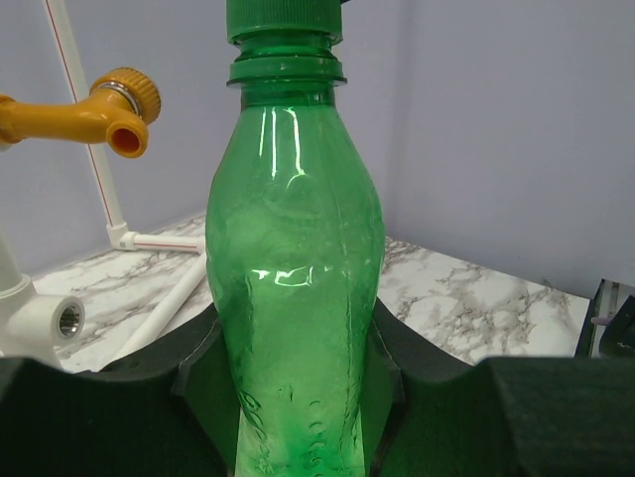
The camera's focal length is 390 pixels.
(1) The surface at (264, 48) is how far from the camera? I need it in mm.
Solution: 93
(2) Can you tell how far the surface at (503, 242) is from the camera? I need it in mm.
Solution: 672
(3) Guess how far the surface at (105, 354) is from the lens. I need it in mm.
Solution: 466
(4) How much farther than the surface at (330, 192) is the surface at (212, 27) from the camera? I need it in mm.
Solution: 659
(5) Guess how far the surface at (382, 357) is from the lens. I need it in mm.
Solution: 81
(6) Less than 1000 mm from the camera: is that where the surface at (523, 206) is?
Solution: yes
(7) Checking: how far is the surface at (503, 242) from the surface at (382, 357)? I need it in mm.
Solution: 665
